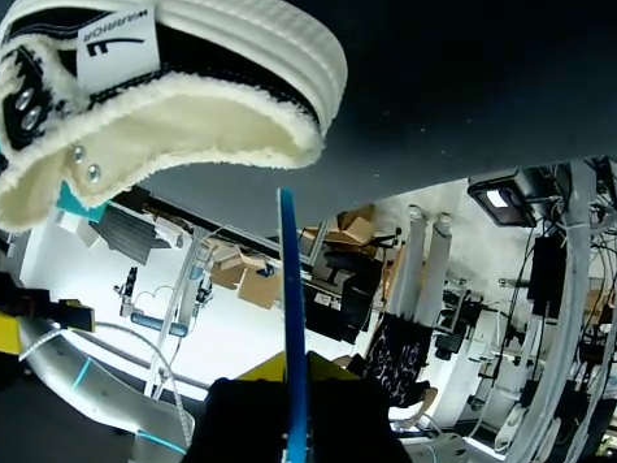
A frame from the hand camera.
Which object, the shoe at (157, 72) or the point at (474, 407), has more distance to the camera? The point at (474, 407)
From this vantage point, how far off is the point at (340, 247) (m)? 2.60m
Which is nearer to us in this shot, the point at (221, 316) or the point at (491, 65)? The point at (491, 65)
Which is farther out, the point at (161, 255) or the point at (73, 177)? The point at (161, 255)
